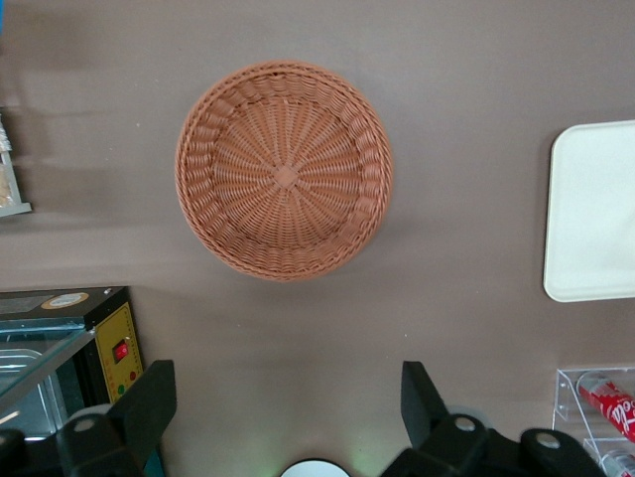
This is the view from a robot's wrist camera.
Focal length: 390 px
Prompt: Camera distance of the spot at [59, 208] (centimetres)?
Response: 59.8 cm

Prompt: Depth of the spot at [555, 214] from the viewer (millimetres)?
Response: 571 mm

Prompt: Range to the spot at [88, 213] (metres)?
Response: 0.599 m

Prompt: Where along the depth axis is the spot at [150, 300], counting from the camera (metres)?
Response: 0.632 m

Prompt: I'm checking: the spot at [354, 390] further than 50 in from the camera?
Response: No

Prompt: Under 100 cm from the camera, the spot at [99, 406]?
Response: Yes

